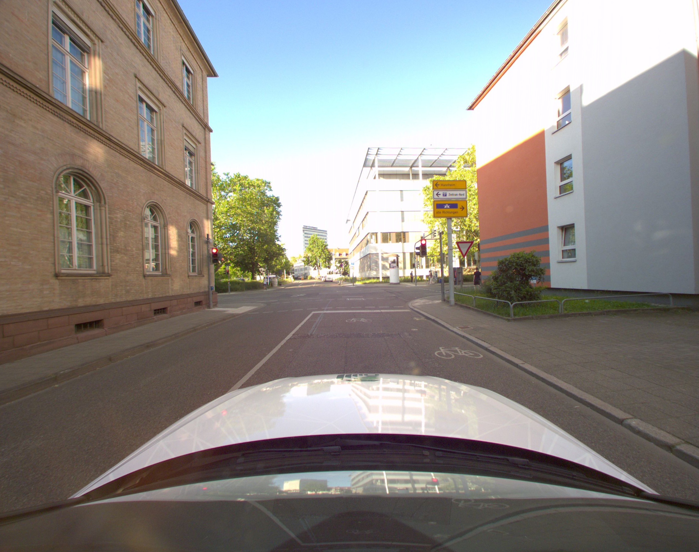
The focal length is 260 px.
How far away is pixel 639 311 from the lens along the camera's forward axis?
24.5ft

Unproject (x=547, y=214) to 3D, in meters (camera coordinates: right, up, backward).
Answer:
(8.76, 2.69, -11.87)

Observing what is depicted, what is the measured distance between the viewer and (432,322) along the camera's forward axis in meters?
8.66

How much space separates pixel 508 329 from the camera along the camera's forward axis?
656 centimetres

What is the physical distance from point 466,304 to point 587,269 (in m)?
4.72

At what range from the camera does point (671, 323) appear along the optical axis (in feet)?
19.7

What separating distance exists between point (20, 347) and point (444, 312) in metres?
11.3

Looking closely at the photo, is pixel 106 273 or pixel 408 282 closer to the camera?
pixel 106 273

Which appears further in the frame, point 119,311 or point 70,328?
point 119,311

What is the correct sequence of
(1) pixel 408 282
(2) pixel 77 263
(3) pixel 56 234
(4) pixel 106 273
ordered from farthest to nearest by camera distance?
(1) pixel 408 282 → (4) pixel 106 273 → (2) pixel 77 263 → (3) pixel 56 234

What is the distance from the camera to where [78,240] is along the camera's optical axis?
7245mm

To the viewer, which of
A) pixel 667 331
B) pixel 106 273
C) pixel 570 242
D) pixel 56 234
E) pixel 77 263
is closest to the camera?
pixel 667 331

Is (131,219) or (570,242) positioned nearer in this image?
(131,219)

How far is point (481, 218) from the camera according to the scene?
1691 cm

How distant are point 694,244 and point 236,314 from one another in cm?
1568

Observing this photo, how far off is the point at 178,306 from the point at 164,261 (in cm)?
198

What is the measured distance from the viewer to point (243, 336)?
7.34 metres

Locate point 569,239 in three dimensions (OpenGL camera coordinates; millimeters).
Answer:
(9305, 1478, -11285)

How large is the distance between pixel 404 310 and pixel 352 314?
247 cm

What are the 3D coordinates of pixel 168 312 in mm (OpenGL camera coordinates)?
(-7569, -1522, -10680)

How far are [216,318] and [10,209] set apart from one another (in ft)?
20.0

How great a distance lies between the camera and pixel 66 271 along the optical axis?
6813 mm

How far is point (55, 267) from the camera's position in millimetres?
6339
